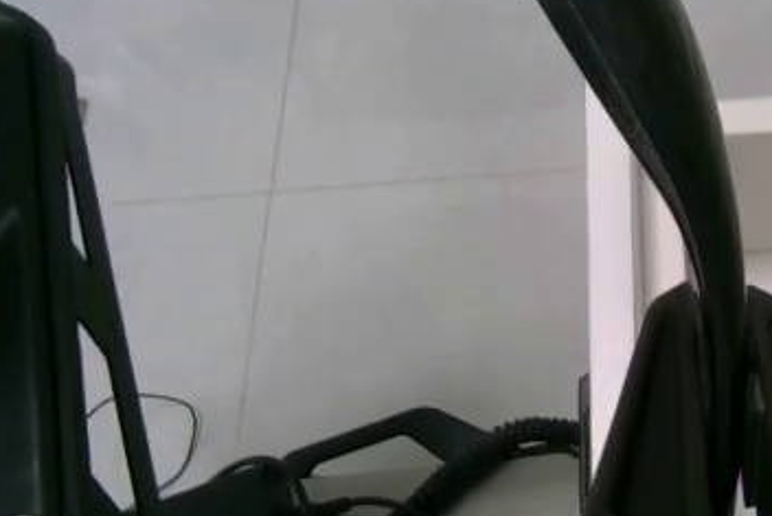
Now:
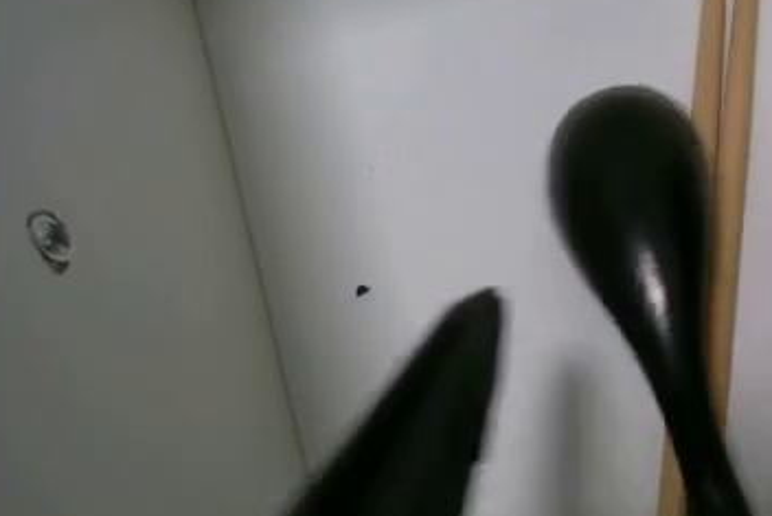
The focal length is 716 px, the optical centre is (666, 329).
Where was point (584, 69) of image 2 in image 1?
out of view
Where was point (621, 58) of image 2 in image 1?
out of view
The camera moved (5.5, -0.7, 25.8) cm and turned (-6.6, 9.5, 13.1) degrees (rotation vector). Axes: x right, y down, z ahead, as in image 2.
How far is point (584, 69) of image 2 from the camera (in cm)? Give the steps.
Match in image 1: out of view, so can't triangulate
Depth by eye ~ 17.4 cm
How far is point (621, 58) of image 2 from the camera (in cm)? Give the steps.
Match in image 1: out of view, so can't triangulate
Depth by eye ~ 17.4 cm
